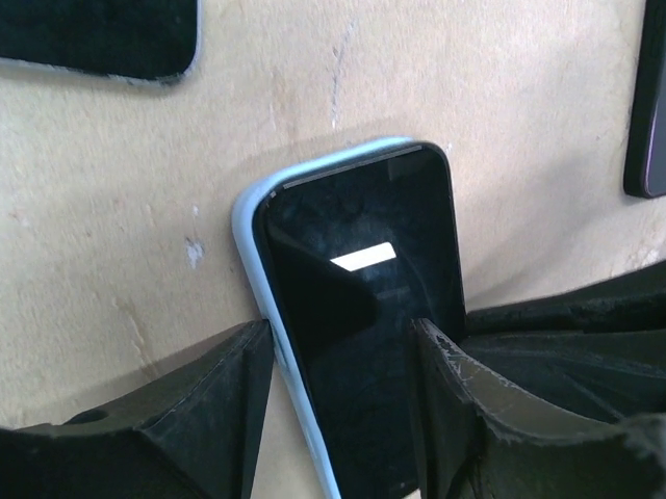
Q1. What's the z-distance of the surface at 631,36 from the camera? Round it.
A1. Looks like 23 cm.

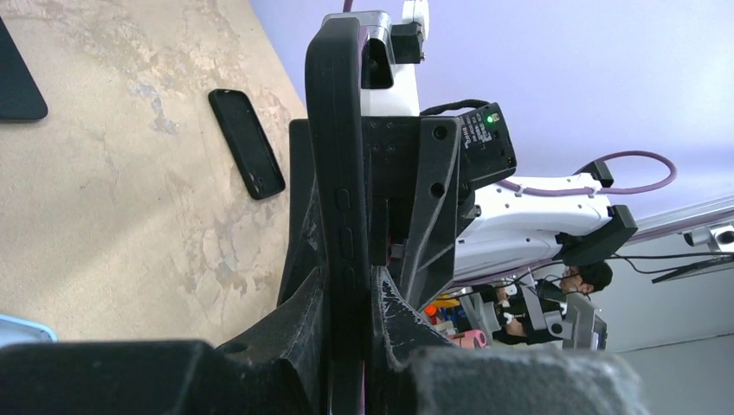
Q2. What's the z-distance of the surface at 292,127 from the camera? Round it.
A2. Looks like 23 cm.

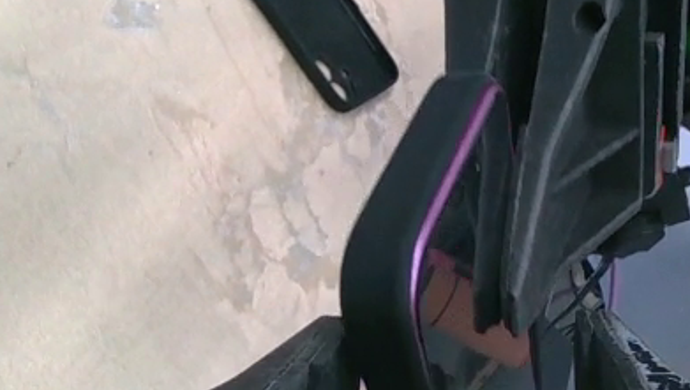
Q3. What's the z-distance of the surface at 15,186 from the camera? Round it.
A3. Looks like 37 cm.

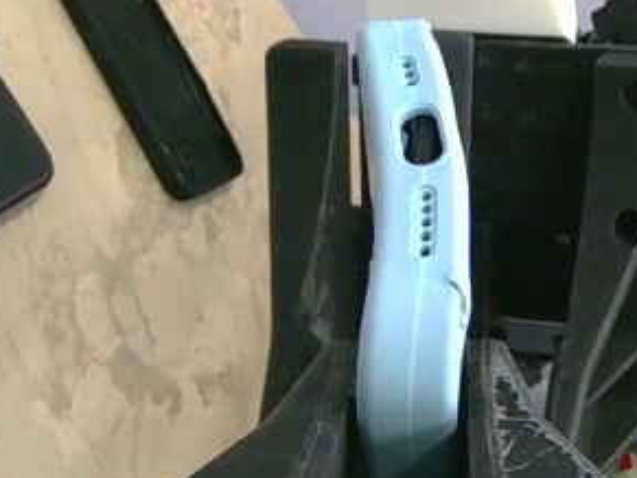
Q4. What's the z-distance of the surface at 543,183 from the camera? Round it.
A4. Looks like 25 cm.

